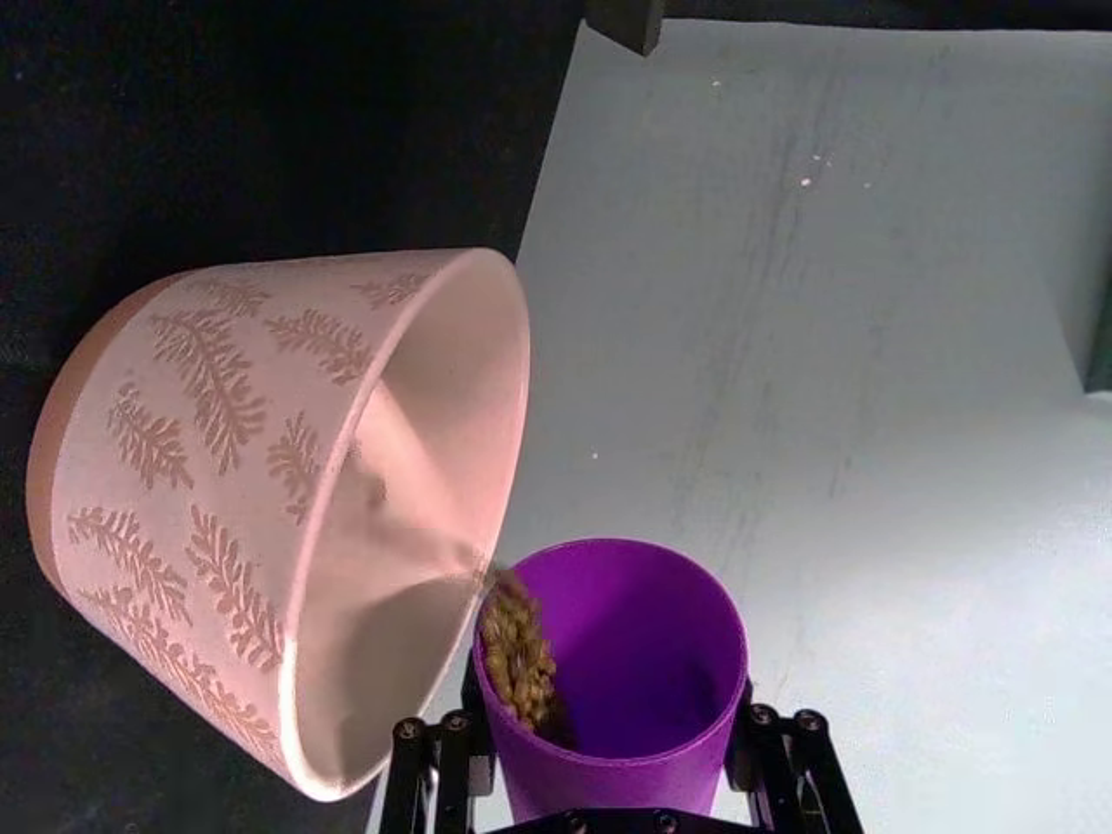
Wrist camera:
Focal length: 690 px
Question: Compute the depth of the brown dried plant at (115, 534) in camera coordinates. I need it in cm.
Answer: The camera is 13.1 centimetres from the brown dried plant at (115, 534).

